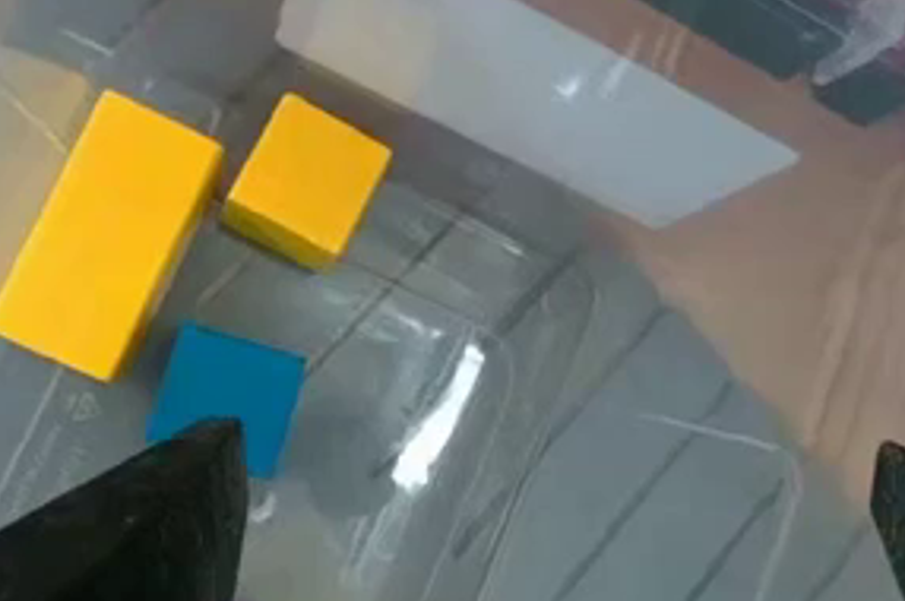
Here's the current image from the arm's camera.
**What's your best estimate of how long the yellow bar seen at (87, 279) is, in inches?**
2.4

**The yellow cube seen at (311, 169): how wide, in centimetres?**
3.0

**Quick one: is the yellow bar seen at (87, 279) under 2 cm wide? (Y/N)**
N

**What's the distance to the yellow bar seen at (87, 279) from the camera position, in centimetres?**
23.4

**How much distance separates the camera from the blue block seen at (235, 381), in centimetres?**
25.3

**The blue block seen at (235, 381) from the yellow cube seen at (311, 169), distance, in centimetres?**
5.5

